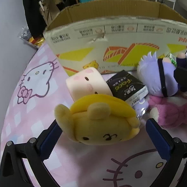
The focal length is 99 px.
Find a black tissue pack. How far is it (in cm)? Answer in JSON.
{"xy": [126, 87], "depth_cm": 13.8}
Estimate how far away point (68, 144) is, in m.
0.140
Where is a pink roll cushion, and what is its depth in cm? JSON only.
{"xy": [87, 86], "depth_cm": 12.8}
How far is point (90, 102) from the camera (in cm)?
8.8
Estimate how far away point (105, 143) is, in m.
0.097
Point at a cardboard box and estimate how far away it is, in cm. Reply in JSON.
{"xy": [119, 39], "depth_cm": 11.7}
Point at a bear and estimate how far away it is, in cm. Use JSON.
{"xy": [176, 111], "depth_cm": 10.4}
